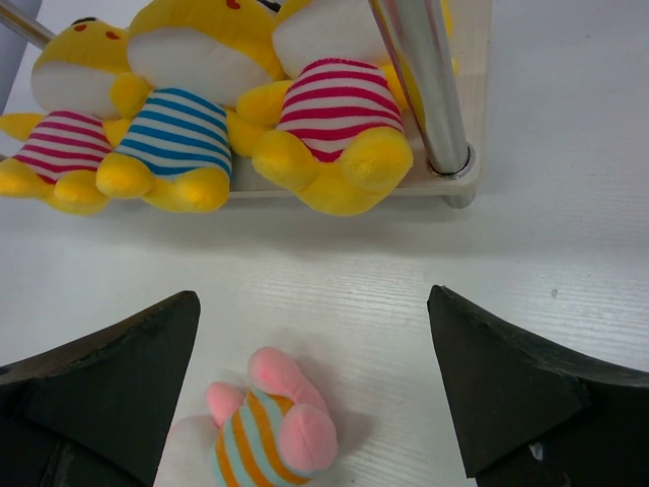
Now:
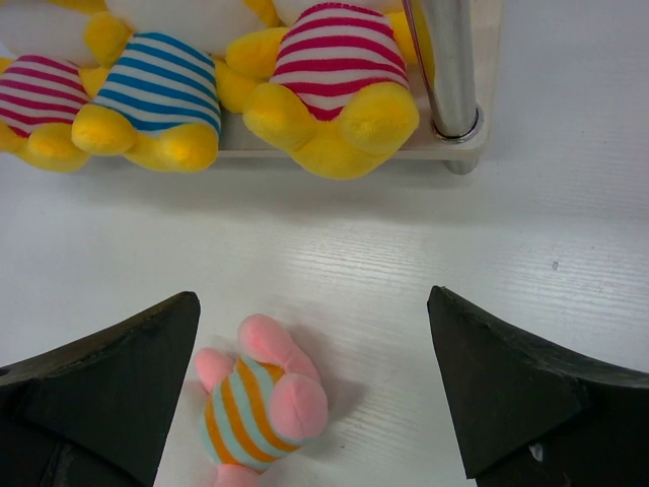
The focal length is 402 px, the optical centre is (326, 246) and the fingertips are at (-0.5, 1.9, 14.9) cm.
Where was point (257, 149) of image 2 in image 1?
[265, 190]
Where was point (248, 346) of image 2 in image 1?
[258, 378]
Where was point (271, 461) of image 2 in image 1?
out of view
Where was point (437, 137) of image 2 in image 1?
[433, 174]
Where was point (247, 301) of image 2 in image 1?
[257, 335]
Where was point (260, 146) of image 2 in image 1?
[268, 187]
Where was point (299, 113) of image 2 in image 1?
[303, 156]
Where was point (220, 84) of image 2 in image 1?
[231, 132]
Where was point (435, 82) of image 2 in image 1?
[426, 125]
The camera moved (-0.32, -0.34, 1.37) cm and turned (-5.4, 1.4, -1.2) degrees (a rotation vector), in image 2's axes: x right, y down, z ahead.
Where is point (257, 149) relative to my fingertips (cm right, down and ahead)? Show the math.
Match in image 1: (265, 190)
Lens distortion: small
With the camera's turn undone = (265, 190) rotated by (5.4, -1.4, 1.2) degrees = (255, 149)
Shift in x = 255 - 257 = -2 px, too small to triangulate
Depth by eye: about 29.6 cm
Right of the camera = (x - centre x) * depth / focal length = (257 - 326) * 29.6 / 402 = -5.1 cm
Down from the camera = (y - centre y) * depth / focal length = (149 - 246) * 29.6 / 402 = -7.1 cm
Offset = (right, down, depth) - fingertips = (-5.1, -7.1, 29.6) - (-0.5, 1.9, 14.9) = (-4.6, -9.0, 14.7) cm
Between the fingers? no
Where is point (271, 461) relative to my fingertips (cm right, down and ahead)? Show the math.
Match in image 1: out of view, so can't triangulate
Depth by eye: about 26.2 cm
Right of the camera = (x - centre x) * depth / focal length = (271 - 326) * 26.2 / 402 = -3.6 cm
Down from the camera = (y - centre y) * depth / focal length = (461 - 246) * 26.2 / 402 = 14.0 cm
Offset = (right, down, depth) - fingertips = (-3.6, 14.0, 26.2) - (-0.5, 1.9, 14.9) = (-3.1, 12.1, 11.3) cm
Between the fingers? no
